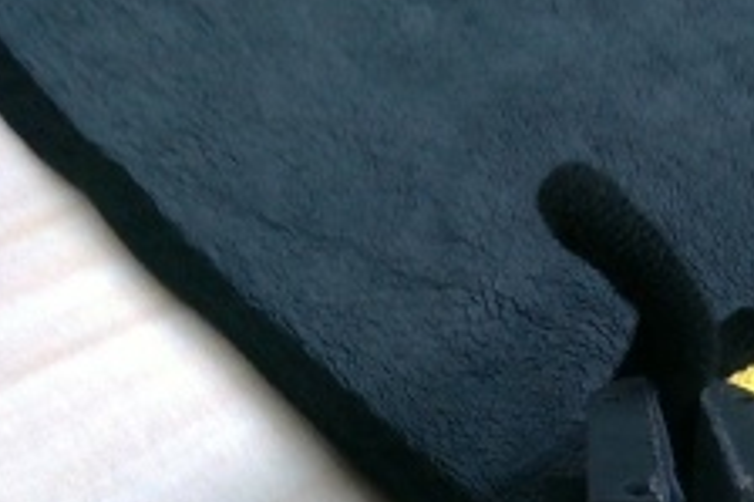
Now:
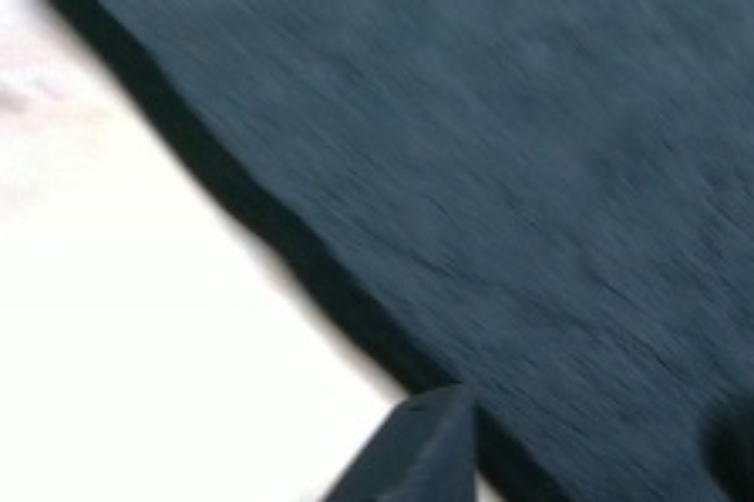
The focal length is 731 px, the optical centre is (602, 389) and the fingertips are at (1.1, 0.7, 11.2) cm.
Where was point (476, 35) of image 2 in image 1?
out of view
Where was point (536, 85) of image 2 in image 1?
[415, 48]
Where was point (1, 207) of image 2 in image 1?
out of view
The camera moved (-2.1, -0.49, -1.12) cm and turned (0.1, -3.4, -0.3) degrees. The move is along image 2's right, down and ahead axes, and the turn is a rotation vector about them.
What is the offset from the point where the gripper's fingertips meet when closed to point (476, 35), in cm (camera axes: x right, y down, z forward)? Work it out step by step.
Match in image 1: out of view, so can't triangulate
Estimated depth ≈ 23.5 cm
Right of the camera = (x - centre x) * depth / focal length = (476 - 602) * 23.5 / 731 = -4.1 cm
Down from the camera = (y - centre y) * depth / focal length = (35 - 389) * 23.5 / 731 = -11.4 cm
From the fingertips = (right, down, depth) - fingertips = (-4.1, -11.4, 23.5) - (1.1, 0.7, 11.2) = (-5.2, -12.1, 12.3) cm
Would closing now pinch that exact spot? no
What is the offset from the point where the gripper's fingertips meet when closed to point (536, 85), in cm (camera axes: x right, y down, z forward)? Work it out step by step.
Match in image 1: (415, 48)
Lens distortion: small
With the camera's turn undone = (415, 48) rotated by (-0.1, 3.4, 0.3) degrees = (462, 53)
Disparity in x = 462 - 536 = -74 px
Pixels from centre = 462 - 602 = -140 px
Depth = (focal length * move right - pixels from centre * move ahead) / disparity = (731 * (-2.1) - (-140) * (-1.12)) / (-74) = (-1535.1 - 156.8) / (-74) = -1691.9 / (-74) = 22.9 cm
Right of the camera = (x - centre x) * depth / focal length = (536 - 602) * 22.9 / 731 = -2.1 cm
Down from the camera = (y - centre y) * depth / focal length = (85 - 389) * 22.9 / 731 = -9.5 cm
From the fingertips = (right, down, depth) - fingertips = (-2.1, -9.5, 22.9) - (1.1, 0.7, 11.2) = (-3.2, -10.2, 11.7) cm
Would closing now pinch that exact spot? no
